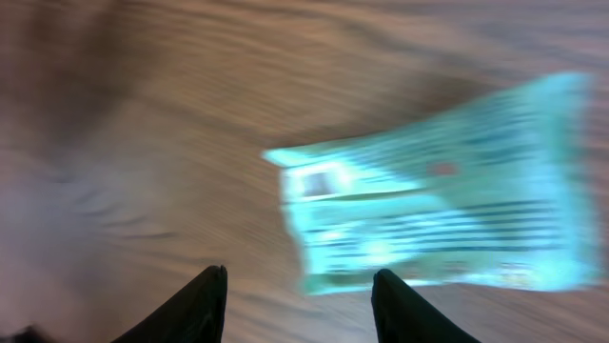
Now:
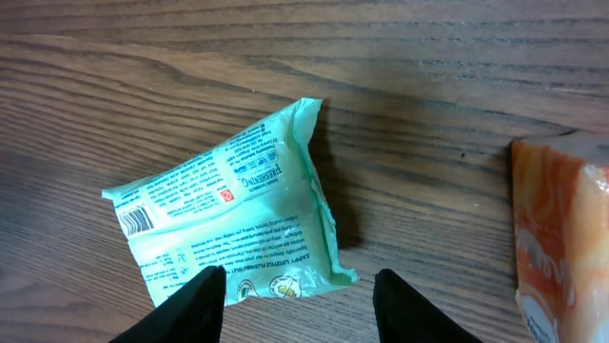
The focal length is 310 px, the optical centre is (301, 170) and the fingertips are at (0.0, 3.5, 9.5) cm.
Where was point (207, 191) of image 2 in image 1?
[422, 162]
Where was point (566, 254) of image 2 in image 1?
out of view
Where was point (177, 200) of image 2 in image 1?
[378, 167]
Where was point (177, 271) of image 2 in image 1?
[356, 241]
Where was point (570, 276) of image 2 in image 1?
out of view
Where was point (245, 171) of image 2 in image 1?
[481, 143]
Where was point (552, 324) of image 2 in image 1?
out of view
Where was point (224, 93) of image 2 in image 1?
[431, 62]
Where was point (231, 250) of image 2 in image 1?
[440, 227]
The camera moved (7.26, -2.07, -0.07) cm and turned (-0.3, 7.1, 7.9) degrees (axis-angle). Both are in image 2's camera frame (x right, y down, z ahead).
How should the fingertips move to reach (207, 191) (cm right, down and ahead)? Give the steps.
Same point in image 1: (422, 162)
Lens distortion: small
Without the rotation = (422, 162) rotated by (0.3, -7.1, -7.9) degrees = (377, 147)
Parallax in x = 377 - 207 = 170 px
Pixels from centre = 377 - 301 = 76 px
Depth = (focal length * move right - pixels from centre * move ahead) / parallax = (310 * 7.26 - 76 * (-0.07)) / 170 = (2250.6 - (-5.32)) / 170 = 2255.92 / 170 = 13.3 cm
Right of the camera = (x - centre x) * depth / focal length = (207 - 301) * 13.3 / 310 = -4.0 cm
Down from the camera = (y - centre y) * depth / focal length = (191 - 170) * 13.3 / 310 = 0.9 cm
Offset = (right, down, depth) - fingertips = (-4.0, 0.9, 13.3) - (0.0, 3.5, 9.5) = (-4.0, -2.6, 3.8) cm
Would closing now pinch that exact spot? no
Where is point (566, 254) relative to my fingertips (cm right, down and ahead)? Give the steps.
Same point in image 1: out of view, so can't triangulate
Depth ~ 8.0 cm
Right of the camera = (x - centre x) * depth / focal length = (566 - 301) * 8.0 / 310 = 6.8 cm
Down from the camera = (y - centre y) * depth / focal length = (254 - 170) * 8.0 / 310 = 2.2 cm
Offset = (right, down, depth) - fingertips = (6.8, 2.2, 8.0) - (0.0, 3.5, 9.5) = (6.8, -1.3, -1.5) cm
Would closing now pinch that exact spot? no
